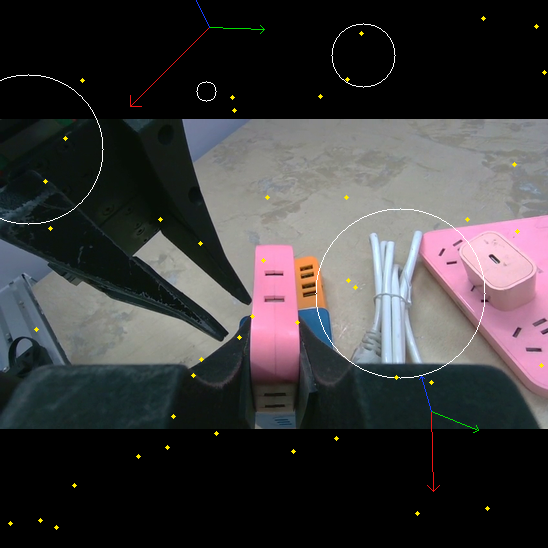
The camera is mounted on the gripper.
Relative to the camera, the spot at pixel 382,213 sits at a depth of 33.9cm.
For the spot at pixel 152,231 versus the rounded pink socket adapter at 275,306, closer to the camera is the rounded pink socket adapter at 275,306.
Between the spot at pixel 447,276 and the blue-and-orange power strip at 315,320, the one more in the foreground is the blue-and-orange power strip at 315,320.
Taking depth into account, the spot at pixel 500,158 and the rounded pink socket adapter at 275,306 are 39.8cm apart.
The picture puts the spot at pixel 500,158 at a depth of 34.2cm.
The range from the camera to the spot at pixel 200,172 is 53.6cm.
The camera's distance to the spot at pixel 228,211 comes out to 43.0cm.
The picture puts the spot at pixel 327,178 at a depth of 41.2cm.
